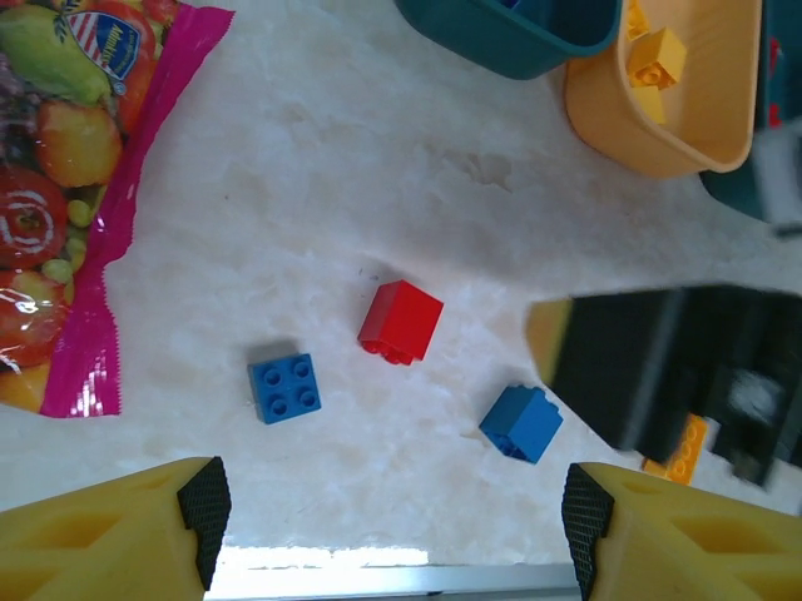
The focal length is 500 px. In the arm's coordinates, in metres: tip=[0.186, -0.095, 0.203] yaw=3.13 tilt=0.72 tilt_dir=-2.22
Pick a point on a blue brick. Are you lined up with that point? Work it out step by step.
Blue brick: pixel (282, 382)
Going straight down, the gripper lands at: (226, 399)
Gap right in the picture ≈ 0.025 m
Gap up in the picture ≈ 0.010 m
Picture right, in the arm's axes = (cos(yaw), sin(yaw)) = (cos(3.13), sin(3.13)) = (-1.000, 0.012)
Picture up, in the arm's axes = (-sin(yaw), cos(yaw)) = (-0.012, -1.000)
Move = gap right × picture right + gap up × picture up = 0.025 × (-1.000, 0.012) + 0.010 × (-0.012, -1.000) = (-0.025, -0.010) m
Goal = tip + move = (0.186, -0.095) + (-0.025, -0.010) = (0.161, -0.105) m
Length of the move = √((-0.025)² + (-0.010)²) = 0.027 m
Lined up (within 0.02 m)? 0.027 ≥ 0.02, so no
